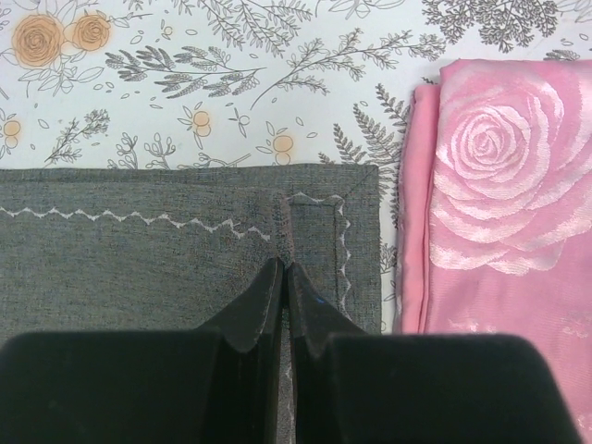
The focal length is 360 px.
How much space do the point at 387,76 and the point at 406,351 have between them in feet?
0.757

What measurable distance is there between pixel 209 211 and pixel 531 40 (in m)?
0.226

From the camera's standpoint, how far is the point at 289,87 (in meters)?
0.236

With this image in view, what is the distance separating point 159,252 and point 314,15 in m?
0.185

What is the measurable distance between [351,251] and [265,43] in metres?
0.148

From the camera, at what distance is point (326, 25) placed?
23.6 cm

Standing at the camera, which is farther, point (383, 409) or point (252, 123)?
point (252, 123)

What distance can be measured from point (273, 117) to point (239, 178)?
0.046 meters

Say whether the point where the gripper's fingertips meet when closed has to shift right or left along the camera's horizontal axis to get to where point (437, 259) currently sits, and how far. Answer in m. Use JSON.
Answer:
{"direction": "right", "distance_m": 0.086}

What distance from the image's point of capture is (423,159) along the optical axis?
209 mm

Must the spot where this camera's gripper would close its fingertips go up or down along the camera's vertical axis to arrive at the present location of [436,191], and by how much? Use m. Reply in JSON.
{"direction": "up", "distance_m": 0.037}

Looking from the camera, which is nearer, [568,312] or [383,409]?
[383,409]

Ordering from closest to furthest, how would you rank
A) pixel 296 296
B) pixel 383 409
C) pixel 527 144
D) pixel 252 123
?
pixel 383 409 → pixel 296 296 → pixel 527 144 → pixel 252 123

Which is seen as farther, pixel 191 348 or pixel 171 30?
pixel 171 30

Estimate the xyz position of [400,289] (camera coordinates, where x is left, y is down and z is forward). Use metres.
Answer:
(-0.066, 0.037, 0.213)

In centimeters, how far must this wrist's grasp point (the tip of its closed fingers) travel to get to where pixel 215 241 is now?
8.4

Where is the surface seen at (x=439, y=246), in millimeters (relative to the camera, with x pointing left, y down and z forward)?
(-86, 12, 206)

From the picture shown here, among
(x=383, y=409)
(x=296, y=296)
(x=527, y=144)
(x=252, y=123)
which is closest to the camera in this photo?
(x=383, y=409)

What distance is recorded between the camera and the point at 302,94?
9.26 inches

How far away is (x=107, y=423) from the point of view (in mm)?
28

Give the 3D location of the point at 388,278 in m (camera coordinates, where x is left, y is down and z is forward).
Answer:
(-0.062, 0.033, 0.223)

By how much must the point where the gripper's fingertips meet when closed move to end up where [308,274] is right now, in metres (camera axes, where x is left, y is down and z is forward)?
(-0.014, 0.012, 0.077)

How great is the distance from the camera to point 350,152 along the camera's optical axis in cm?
23.0

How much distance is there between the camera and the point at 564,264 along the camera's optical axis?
0.209 metres

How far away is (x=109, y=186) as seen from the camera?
23.7 cm

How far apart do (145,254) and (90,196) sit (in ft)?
0.182

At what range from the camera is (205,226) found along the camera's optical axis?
0.223 m
